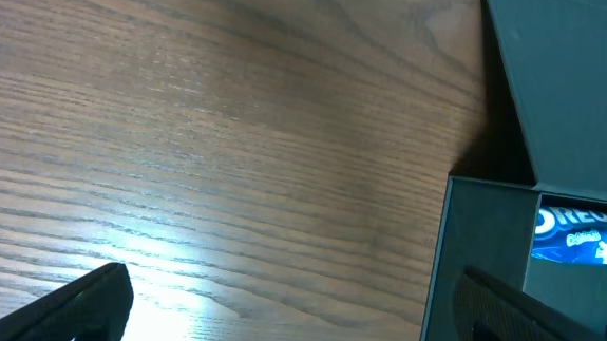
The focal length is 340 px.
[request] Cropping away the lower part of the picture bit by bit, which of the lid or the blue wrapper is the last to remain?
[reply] the lid
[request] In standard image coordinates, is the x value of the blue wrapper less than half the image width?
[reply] no
